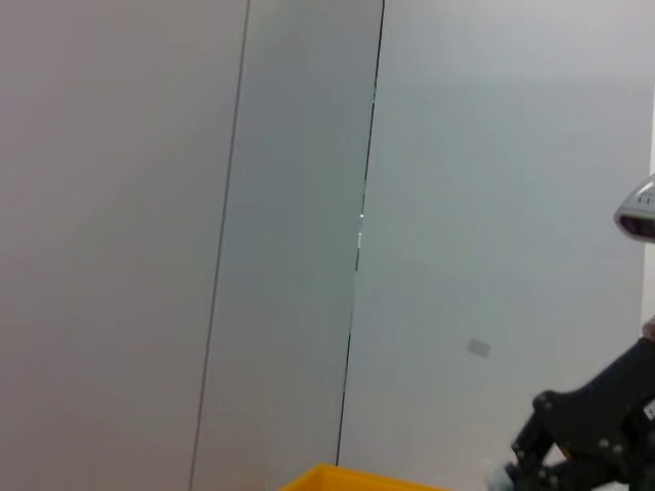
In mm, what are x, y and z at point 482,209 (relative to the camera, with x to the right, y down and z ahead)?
(237, -56, 908)

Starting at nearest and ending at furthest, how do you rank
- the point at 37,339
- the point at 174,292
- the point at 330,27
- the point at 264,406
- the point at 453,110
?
the point at 37,339 → the point at 174,292 → the point at 264,406 → the point at 330,27 → the point at 453,110

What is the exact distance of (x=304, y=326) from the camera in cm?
80.3

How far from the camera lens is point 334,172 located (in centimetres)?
86.5

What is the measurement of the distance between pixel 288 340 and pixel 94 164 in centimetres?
37.0

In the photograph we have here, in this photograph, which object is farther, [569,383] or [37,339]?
[569,383]

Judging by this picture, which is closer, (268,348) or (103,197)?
(103,197)

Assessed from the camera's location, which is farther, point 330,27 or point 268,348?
point 330,27

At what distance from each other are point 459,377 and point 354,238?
25.5cm

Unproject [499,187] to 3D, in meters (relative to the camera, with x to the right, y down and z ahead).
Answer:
(0.260, -0.087, 0.901)

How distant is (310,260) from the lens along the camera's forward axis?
0.811 meters

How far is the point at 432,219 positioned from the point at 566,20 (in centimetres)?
33.5

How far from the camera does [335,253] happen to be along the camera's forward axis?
2.912 feet

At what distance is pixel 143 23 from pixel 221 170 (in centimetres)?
15.5

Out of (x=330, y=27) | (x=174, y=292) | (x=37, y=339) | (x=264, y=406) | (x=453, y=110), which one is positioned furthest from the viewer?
(x=453, y=110)

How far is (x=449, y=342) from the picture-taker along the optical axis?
2.981 feet

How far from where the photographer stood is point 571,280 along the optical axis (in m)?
0.853

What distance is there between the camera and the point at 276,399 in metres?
0.740

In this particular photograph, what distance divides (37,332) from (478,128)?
69.3cm

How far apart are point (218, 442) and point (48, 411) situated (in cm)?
22.0

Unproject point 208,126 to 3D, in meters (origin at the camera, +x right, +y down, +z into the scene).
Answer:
(-0.105, -0.114, 0.586)

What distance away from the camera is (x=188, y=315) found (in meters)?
0.573

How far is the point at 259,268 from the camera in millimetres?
685
